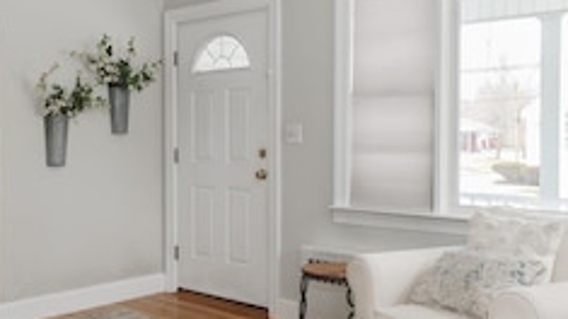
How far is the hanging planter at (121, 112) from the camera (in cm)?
522.7
